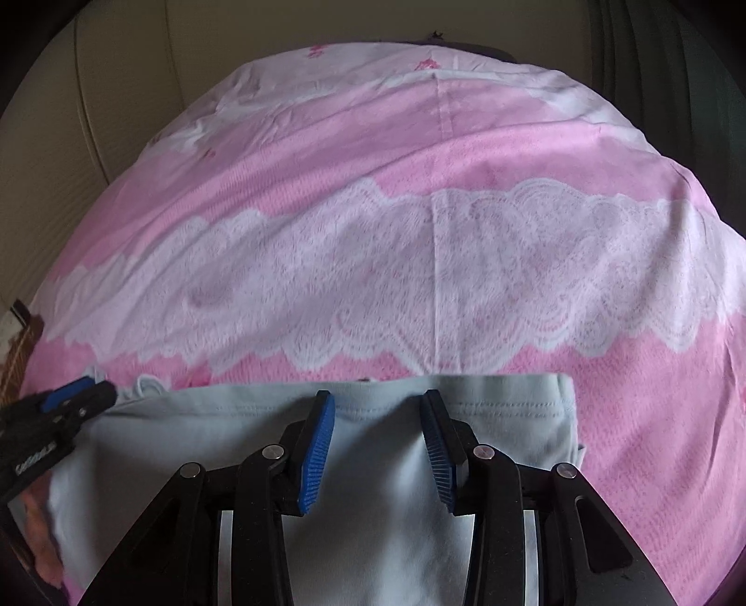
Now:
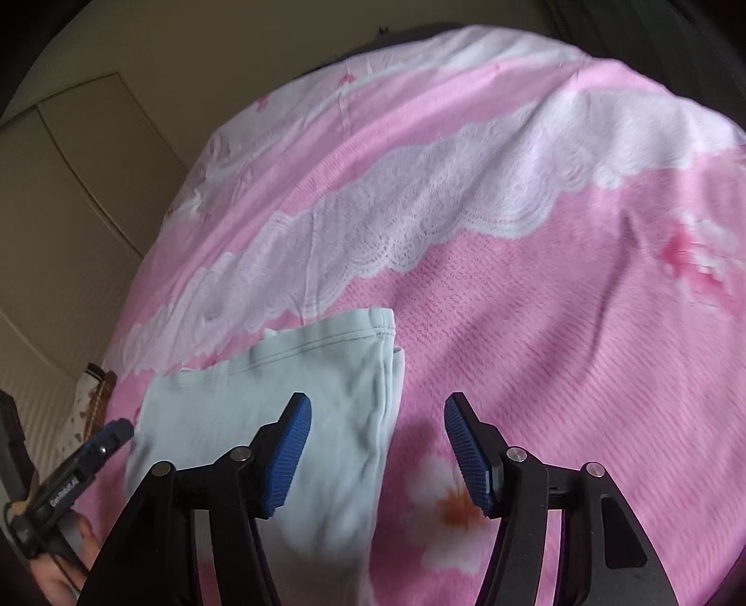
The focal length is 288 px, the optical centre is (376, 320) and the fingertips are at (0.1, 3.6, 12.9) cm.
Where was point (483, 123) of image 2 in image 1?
[635, 201]
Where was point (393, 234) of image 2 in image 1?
[575, 300]
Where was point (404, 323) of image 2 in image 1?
[589, 425]
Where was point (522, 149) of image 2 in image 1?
[682, 259]
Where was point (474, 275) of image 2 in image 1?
[650, 383]
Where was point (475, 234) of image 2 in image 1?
[657, 339]
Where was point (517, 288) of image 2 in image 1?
[671, 402]
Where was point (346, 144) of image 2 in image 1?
[478, 137]
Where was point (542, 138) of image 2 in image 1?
[689, 252]
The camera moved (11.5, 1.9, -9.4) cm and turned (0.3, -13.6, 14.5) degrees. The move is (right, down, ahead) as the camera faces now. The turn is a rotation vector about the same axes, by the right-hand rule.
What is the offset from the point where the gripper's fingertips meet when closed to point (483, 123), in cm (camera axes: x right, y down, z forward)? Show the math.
In image 1: (635, 201)
Lens distortion: too large to triangulate
Depth ≈ 19.1 cm
Right of the camera ≈ 9.2 cm
Down from the camera ≈ -16.9 cm
Offset = (right, down, depth) - fingertips = (9.2, -16.9, 19.1) - (0.1, 3.6, 12.9) = (9.1, -20.5, 6.2) cm
If I closed now, would that point be between the fingertips? no
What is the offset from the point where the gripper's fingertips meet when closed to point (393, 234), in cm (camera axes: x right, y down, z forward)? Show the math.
In image 1: (575, 300)
Lens distortion: too large to triangulate
Depth ≈ 19.2 cm
Right of the camera ≈ 1.2 cm
Down from the camera ≈ -5.9 cm
Offset = (right, down, depth) - fingertips = (1.2, -5.9, 19.2) - (0.1, 3.6, 12.9) = (1.1, -9.5, 6.3) cm
If I closed now, would that point be between the fingertips? no
